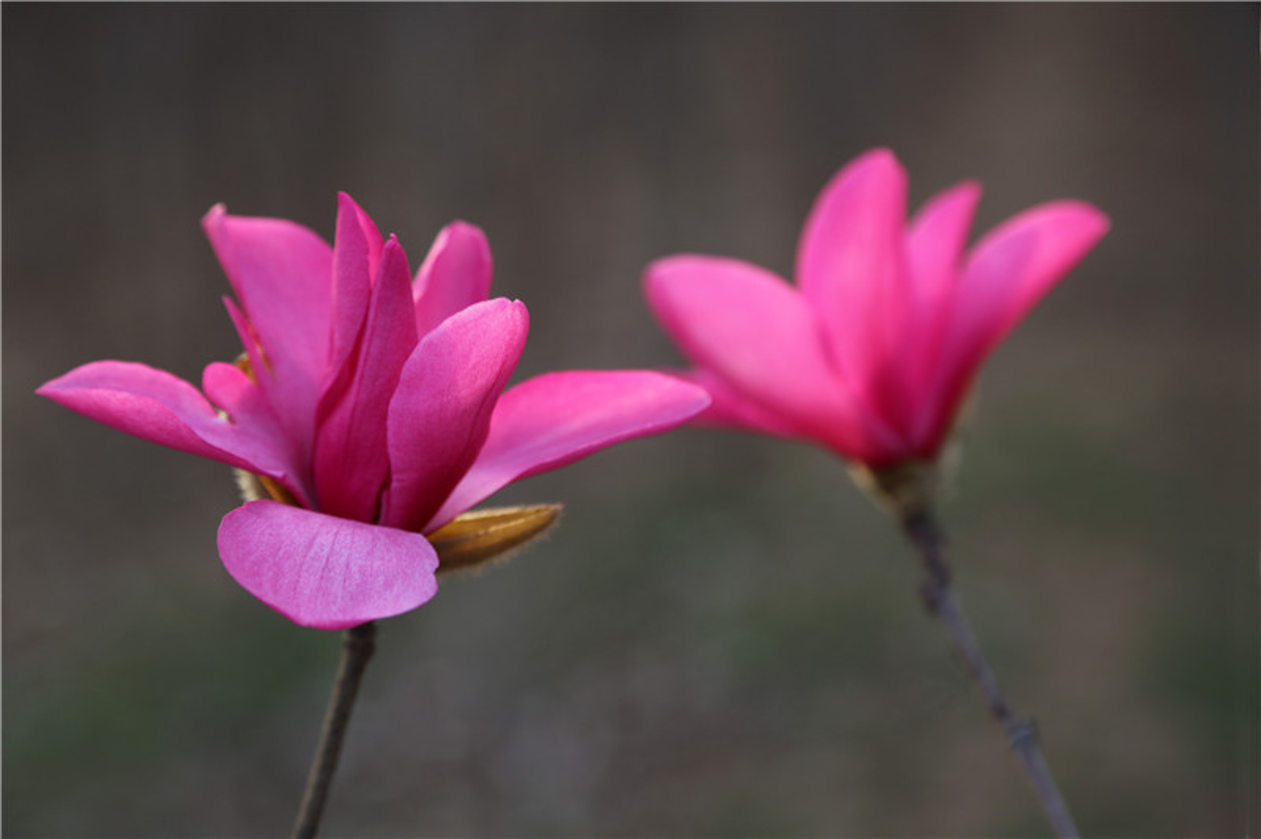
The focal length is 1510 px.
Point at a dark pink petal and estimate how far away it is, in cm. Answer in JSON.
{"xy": [569, 425], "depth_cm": 26.0}
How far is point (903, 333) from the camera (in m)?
0.34
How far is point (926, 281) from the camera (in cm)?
35.0
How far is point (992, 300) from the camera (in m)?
0.34
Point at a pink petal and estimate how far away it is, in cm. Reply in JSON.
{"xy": [368, 398], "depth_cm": 24.9}
